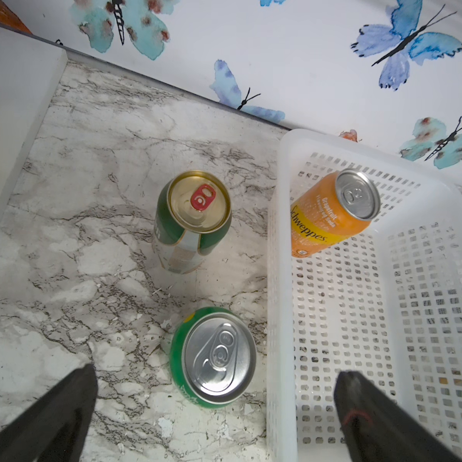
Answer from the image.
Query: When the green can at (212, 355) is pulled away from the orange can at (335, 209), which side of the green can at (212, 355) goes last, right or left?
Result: right
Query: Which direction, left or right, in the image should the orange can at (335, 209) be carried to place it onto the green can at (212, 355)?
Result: left
